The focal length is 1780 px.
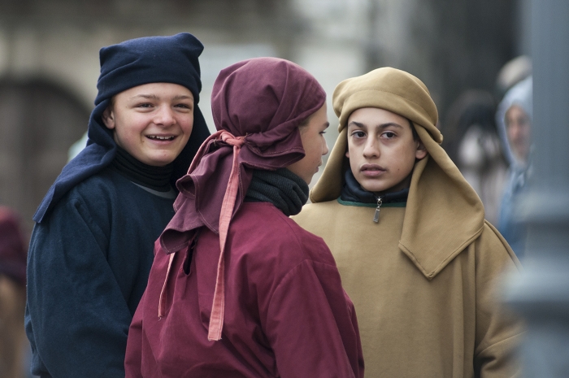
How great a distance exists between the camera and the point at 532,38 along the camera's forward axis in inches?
134

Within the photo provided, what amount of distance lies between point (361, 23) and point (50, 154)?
4.59m

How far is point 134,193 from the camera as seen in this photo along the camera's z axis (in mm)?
6633

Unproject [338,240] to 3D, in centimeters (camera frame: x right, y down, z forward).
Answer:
(21, 20, 693)

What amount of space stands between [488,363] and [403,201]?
94 centimetres

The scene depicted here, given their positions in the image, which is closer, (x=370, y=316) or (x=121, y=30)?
(x=370, y=316)

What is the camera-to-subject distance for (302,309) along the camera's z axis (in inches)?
182

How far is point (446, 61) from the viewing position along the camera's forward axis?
111 feet

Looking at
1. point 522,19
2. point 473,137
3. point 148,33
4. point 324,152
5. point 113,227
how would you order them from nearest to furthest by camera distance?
point 324,152 → point 113,227 → point 473,137 → point 148,33 → point 522,19

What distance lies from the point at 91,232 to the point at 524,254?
112 inches

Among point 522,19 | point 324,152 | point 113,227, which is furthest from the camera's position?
point 522,19

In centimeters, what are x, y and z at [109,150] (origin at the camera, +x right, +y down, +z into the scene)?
(-65, -14, 664)

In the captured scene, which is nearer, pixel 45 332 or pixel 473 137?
pixel 45 332

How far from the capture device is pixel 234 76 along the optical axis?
207 inches

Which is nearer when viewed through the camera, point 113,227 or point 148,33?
point 113,227

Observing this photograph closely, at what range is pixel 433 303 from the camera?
6.47 m

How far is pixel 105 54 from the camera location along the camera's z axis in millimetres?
6727

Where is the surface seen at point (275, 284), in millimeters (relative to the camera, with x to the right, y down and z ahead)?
(-25, 252, 4672)

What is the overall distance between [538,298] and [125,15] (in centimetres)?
2064

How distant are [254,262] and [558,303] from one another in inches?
62.5

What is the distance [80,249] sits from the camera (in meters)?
6.13

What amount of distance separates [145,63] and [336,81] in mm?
17183

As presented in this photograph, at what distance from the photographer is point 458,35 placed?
3575 centimetres
